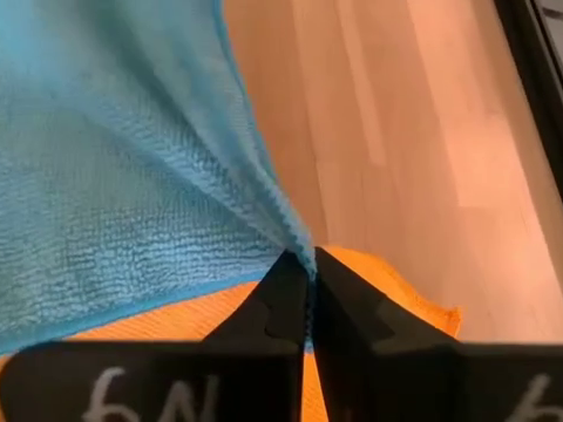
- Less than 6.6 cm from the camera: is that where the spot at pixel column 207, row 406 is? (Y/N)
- Y
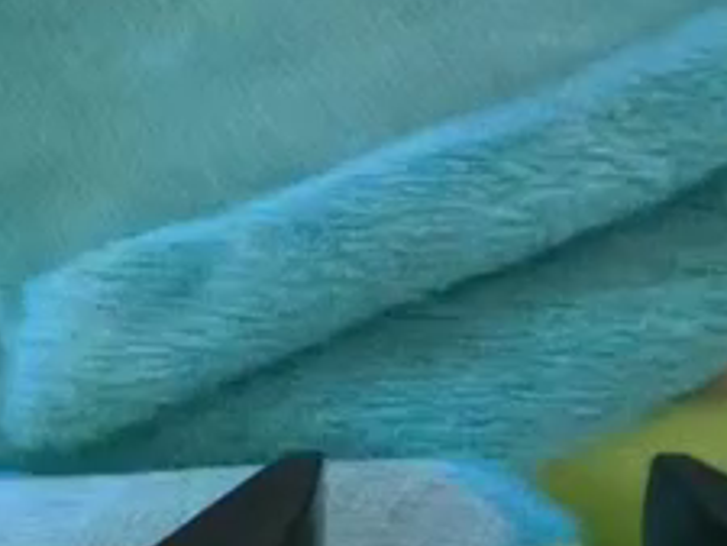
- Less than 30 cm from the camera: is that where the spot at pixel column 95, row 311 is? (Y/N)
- Y
